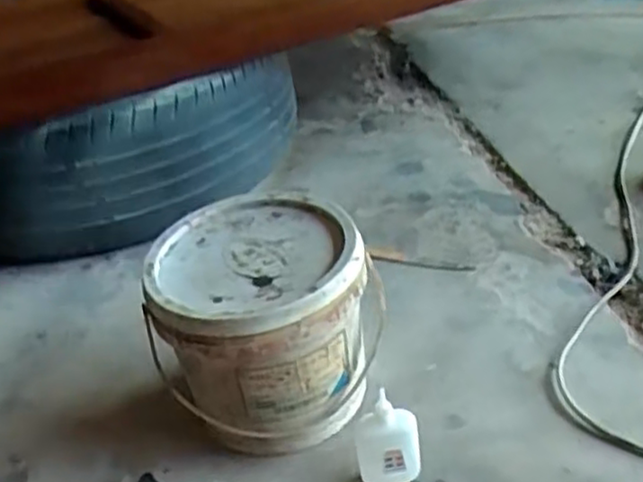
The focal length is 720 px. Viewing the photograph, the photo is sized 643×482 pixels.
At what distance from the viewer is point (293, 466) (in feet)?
2.156

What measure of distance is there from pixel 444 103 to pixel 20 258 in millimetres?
709

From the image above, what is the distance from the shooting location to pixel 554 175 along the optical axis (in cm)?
99.1

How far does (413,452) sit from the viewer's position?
596 millimetres

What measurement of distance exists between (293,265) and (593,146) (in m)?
0.618

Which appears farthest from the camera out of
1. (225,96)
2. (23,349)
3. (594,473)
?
(225,96)

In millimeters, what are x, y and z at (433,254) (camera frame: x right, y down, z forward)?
(138, 17, 871)

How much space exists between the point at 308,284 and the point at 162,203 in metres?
0.432

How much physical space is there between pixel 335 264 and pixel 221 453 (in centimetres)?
22.4

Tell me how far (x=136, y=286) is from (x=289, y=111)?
31.7 centimetres

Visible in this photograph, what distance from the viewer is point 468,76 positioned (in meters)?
1.287

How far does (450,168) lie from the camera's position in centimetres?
103.3

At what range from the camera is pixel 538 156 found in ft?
3.431

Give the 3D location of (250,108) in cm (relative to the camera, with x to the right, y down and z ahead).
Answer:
(-9.5, -17.9, 96.9)

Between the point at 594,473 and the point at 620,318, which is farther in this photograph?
the point at 620,318

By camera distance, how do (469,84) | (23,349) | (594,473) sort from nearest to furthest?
(594,473), (23,349), (469,84)

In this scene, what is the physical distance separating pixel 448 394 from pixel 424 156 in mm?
465

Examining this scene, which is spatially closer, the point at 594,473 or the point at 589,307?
the point at 594,473

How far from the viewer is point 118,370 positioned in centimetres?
77.3

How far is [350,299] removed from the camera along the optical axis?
23.62 inches

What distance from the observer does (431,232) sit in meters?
0.913

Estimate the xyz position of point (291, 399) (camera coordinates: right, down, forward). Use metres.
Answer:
(-0.025, 0.135, 0.623)
